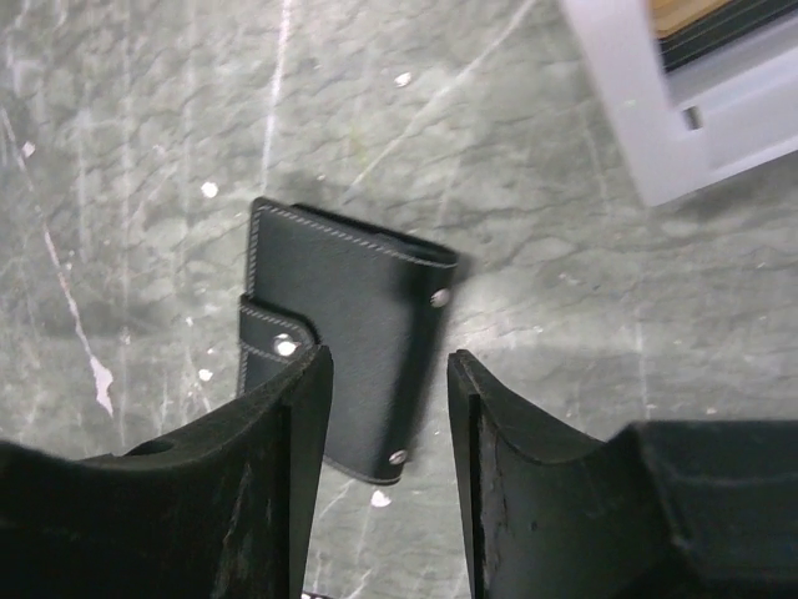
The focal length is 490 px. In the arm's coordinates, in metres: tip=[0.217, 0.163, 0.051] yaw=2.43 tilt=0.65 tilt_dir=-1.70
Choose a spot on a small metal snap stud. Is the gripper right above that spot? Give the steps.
Small metal snap stud: at (287, 346)
Going straight down, the gripper lands at: (430, 318)
Offset right in the image ≈ -0.056 m
Offset up in the image ≈ -0.018 m
Image right, in the arm's axes = (cos(yaw), sin(yaw)) = (cos(2.43), sin(2.43)) = (-0.757, 0.653)
Image up, in the arm's axes = (-sin(yaw), cos(yaw)) = (-0.653, -0.757)
Move = offset right * image right + offset up * image up = -0.056 * (-0.757, 0.653) + (-0.018) * (-0.653, -0.757) = (0.054, -0.023) m
New position = tip + move = (0.217, 0.163) + (0.054, -0.023) = (0.271, 0.140) m
Length of the move = sqrt(0.054^2 + (-0.023)^2) = 0.059 m
Lined up (within 0.02 m)? 0.059 >= 0.02, so no
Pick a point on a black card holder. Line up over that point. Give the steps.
Black card holder: at (344, 283)
Going straight down, the gripper lands at: (430, 318)
Offset right in the image ≈ -0.031 m
Offset up in the image ≈ 0.010 m
Image right, in the arm's axes = (cos(yaw), sin(yaw)) = (cos(2.43), sin(2.43)) = (-0.757, 0.653)
Image up, in the arm's axes = (-sin(yaw), cos(yaw)) = (-0.653, -0.757)
Move = offset right * image right + offset up * image up = -0.031 * (-0.757, 0.653) + 0.010 * (-0.653, -0.757) = (0.017, -0.028) m
New position = tip + move = (0.217, 0.163) + (0.017, -0.028) = (0.234, 0.135) m
Length of the move = sqrt(0.017^2 + (-0.028)^2) = 0.033 m
Lined up to begin with (within 0.02 m)? 0.033 >= 0.02, so no
